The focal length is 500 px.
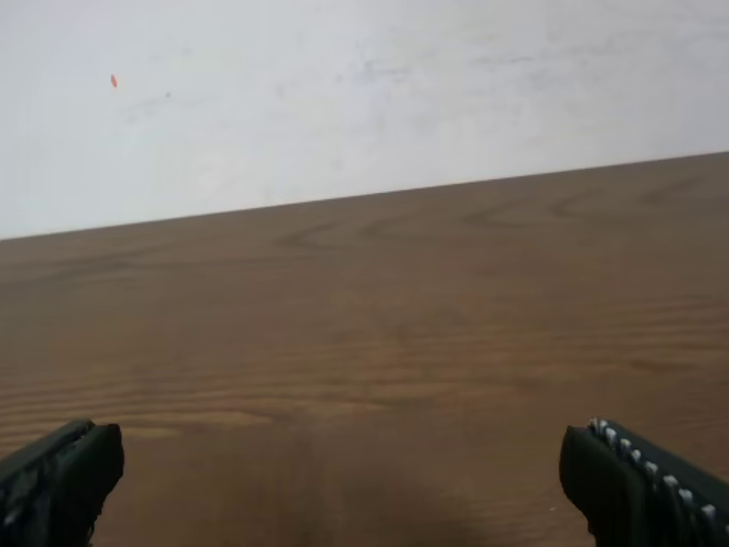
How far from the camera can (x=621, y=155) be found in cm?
63.1

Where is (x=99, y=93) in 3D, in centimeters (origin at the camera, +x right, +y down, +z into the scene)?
(-28.8, -19.5, 52.1)

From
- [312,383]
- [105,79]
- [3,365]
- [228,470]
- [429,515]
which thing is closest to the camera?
[429,515]

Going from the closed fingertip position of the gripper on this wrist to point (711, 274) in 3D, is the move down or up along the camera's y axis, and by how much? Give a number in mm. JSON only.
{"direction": "up", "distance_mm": 33}

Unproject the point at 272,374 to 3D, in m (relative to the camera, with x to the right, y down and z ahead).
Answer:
(-0.067, 0.073, 0.354)

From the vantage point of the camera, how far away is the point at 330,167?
59.3 cm

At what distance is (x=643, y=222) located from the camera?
502mm

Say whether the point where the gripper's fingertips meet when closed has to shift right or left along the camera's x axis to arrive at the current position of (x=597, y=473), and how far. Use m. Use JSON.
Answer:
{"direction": "right", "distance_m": 0.047}

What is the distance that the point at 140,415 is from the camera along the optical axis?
32.8 cm

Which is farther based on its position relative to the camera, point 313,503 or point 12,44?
point 12,44

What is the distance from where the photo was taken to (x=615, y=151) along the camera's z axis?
0.63 meters

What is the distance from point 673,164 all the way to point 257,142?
508 mm

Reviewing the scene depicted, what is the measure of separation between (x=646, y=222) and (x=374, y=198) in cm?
29.1

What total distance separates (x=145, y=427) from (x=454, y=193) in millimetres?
424

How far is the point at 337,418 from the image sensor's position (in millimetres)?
316

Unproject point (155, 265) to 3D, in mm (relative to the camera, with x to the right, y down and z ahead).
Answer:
(-218, -9, 506)

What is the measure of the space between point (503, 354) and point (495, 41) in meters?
0.37

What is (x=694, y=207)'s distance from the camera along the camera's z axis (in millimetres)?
522

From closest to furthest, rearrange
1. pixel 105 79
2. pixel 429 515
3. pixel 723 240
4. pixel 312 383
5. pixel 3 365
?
pixel 429 515, pixel 312 383, pixel 3 365, pixel 723 240, pixel 105 79

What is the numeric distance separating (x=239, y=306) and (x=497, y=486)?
25.8 centimetres

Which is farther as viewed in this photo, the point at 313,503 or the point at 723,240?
the point at 723,240

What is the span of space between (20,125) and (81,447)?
58.6cm

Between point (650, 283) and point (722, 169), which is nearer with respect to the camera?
point (650, 283)

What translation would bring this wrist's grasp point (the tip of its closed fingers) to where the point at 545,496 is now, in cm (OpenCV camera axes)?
(10.0, 8.3, 16.6)

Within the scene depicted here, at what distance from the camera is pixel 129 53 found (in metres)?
0.51

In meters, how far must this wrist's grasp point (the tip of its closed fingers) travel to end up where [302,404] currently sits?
0.24

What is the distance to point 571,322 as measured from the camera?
37.9 cm
